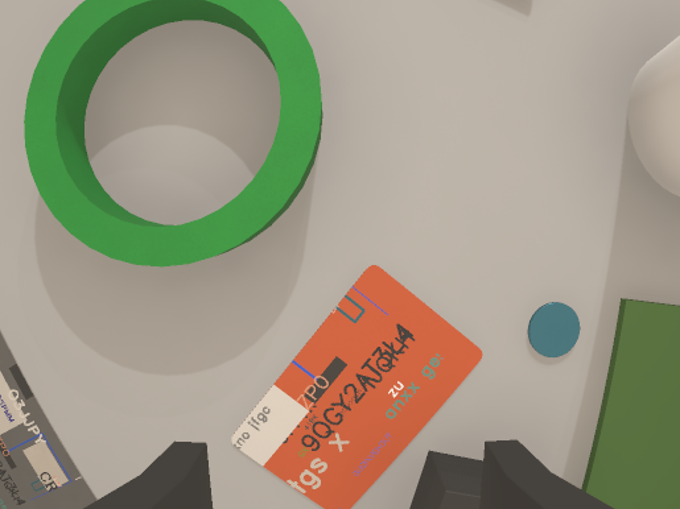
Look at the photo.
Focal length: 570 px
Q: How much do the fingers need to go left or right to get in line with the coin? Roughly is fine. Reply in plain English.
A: From here, 0.08 metres right.
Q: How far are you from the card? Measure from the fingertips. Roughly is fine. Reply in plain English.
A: Roughly 0.07 metres.
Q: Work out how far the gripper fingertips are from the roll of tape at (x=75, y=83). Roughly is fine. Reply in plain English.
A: Around 0.16 metres to the roll of tape.
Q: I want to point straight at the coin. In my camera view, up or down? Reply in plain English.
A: Shift up, then it points at the coin.
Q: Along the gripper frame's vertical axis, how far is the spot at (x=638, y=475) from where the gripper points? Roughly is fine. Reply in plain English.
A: 0.04 metres down relative to the gripper axis.
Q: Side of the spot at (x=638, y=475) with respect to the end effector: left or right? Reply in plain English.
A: My answer: right.
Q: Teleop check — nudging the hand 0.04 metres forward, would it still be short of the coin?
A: Yes
